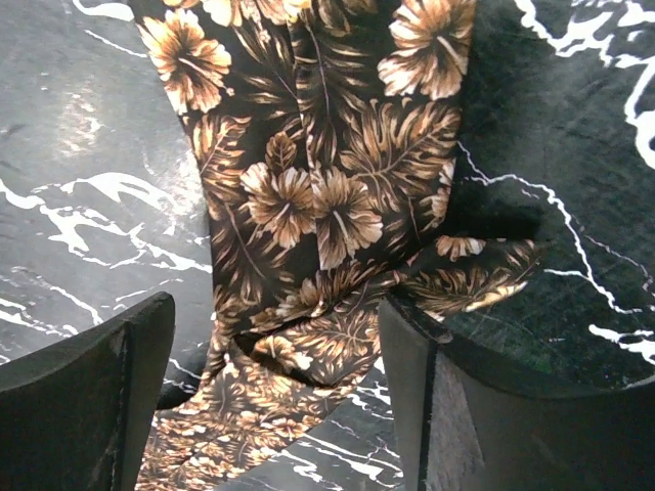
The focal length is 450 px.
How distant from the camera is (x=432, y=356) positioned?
0.095m

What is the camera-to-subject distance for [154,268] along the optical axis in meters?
0.166

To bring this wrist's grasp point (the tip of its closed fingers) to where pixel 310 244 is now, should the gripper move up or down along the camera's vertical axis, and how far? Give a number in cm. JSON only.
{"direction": "up", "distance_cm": 1.9}

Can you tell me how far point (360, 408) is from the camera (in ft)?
0.705

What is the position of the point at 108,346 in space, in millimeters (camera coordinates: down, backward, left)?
(22, -95, 48)

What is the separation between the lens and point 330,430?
0.775 ft

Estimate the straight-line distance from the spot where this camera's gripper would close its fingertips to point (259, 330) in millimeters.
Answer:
18

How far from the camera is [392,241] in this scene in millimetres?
133

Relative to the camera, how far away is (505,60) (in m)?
0.100

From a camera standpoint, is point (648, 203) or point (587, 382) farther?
point (587, 382)

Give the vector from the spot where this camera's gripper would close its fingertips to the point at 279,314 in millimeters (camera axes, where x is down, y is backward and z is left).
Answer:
(5, -6, -1)

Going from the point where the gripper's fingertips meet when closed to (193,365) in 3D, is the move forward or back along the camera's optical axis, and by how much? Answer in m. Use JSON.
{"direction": "forward", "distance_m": 0.063}

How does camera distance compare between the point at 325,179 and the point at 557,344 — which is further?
the point at 557,344

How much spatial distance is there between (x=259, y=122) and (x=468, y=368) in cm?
7.7

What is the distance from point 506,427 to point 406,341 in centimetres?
5.2

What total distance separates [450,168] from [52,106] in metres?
0.113

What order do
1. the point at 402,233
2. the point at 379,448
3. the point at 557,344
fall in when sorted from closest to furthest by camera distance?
the point at 402,233 < the point at 557,344 < the point at 379,448

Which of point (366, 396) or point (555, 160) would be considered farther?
point (366, 396)

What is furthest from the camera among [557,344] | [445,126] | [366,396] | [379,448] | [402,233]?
[379,448]

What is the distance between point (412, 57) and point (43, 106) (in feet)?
0.341

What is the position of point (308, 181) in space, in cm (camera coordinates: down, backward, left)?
(-1.8, -12.3, 0.5)

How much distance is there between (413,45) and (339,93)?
0.064ft

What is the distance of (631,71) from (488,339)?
0.098m

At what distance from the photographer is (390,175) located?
0.390 feet

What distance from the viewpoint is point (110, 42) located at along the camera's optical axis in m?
0.108

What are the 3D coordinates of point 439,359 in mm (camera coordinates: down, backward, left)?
(23, -92, -23)

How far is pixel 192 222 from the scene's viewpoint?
146mm
